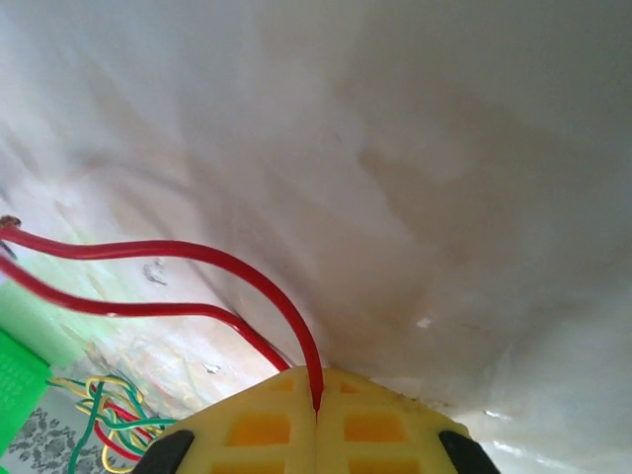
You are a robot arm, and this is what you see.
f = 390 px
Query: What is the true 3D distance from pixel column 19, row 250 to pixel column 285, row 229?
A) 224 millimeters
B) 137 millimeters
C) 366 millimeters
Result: B
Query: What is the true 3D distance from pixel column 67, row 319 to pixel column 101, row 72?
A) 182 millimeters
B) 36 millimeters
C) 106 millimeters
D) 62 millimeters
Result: A
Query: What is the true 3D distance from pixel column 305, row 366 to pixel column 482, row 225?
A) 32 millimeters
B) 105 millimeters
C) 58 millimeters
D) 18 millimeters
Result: C
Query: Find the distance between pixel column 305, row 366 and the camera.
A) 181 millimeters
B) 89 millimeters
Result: B
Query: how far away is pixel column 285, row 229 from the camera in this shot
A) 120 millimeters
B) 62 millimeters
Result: B
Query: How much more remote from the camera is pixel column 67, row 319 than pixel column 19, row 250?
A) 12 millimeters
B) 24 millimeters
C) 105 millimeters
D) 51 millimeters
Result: D
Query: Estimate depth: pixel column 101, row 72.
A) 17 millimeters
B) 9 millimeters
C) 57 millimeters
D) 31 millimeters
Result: C
